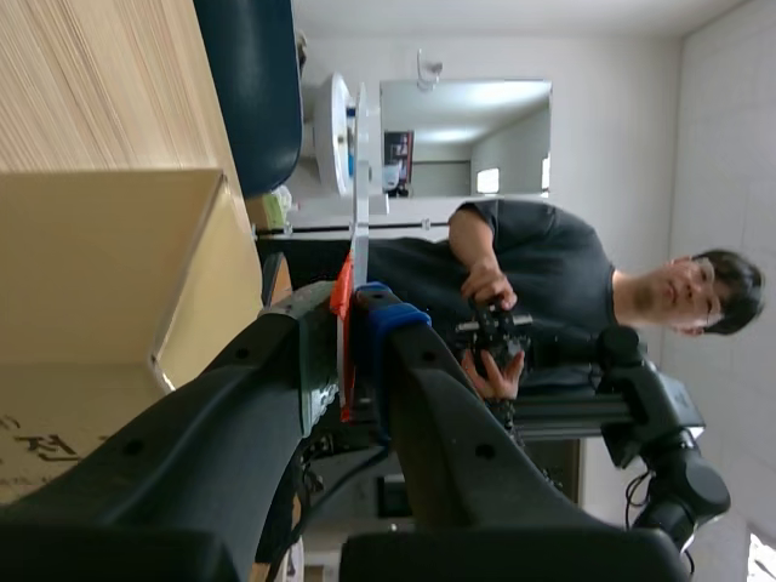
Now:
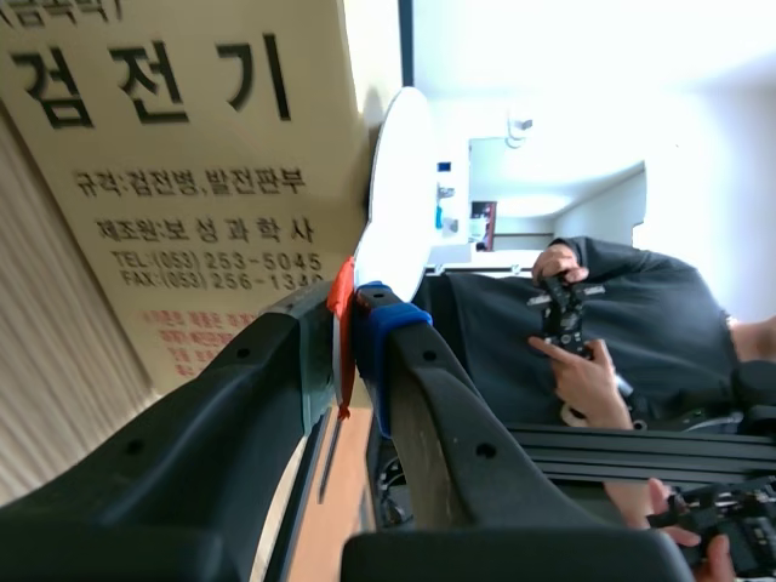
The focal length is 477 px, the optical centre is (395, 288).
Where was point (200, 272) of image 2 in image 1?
hidden
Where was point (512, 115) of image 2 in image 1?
[421, 59]
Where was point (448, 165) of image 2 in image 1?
[358, 111]
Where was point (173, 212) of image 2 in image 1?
hidden
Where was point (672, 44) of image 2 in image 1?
out of view
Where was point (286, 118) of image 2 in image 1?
hidden
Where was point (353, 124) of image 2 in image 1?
hidden
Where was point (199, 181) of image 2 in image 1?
hidden
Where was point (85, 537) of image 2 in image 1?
on the gripper
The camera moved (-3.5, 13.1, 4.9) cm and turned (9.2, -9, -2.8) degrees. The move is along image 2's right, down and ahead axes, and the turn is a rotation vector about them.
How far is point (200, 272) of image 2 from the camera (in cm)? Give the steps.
Match in image 1: hidden, so can't triangulate
Depth by eye ≈ 15.5 cm
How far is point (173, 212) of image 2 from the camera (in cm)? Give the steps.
Match in image 1: hidden, so can't triangulate
Depth by eye ≈ 14.2 cm
